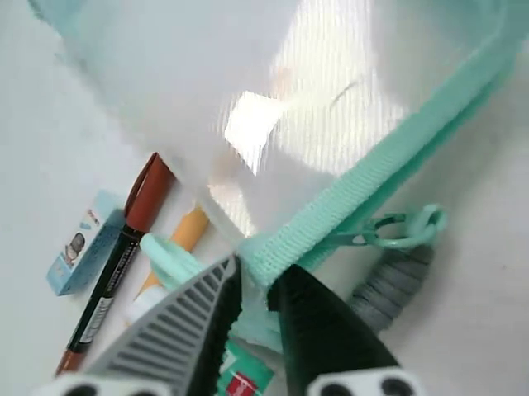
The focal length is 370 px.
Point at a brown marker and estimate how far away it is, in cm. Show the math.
Pixel: (125, 256)
Endpoints: (58, 372), (164, 162)
Apparent size = √((164 - 58)² + (372 - 162)²) = 235 px
Actual size ≈ 13.0 cm
Depth = focal length × actual size / apparent size = 370 × 13.0 / 235 = 20.5 cm
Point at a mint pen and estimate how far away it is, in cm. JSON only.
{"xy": [169, 260], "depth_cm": 15.1}
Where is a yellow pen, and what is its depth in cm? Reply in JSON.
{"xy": [183, 239], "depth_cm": 18.3}
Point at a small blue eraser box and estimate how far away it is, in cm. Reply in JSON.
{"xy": [81, 242], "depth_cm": 20.2}
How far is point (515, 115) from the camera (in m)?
0.130
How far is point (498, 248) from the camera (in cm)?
12.8
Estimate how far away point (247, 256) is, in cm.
12.9
